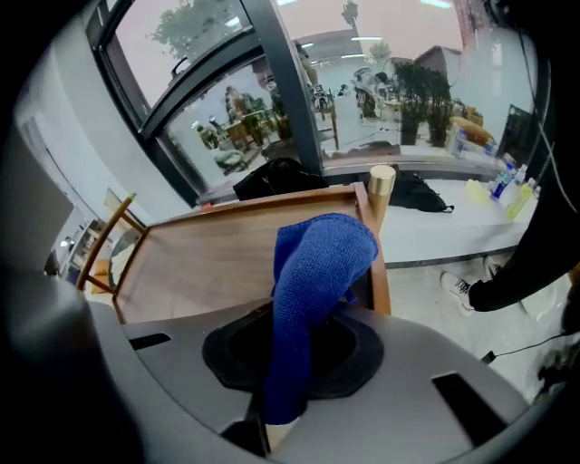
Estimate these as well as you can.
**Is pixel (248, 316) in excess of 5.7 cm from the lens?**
yep

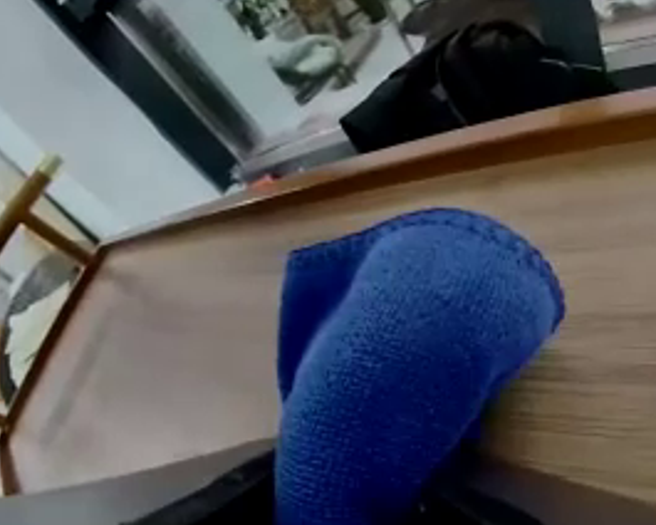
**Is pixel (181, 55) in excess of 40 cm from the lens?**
yep

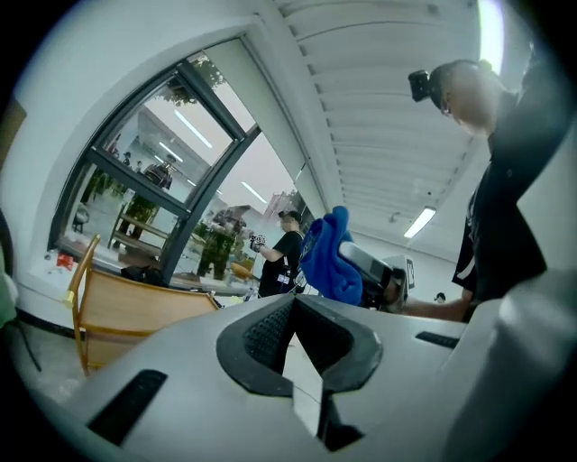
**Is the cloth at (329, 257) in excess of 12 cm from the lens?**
yep

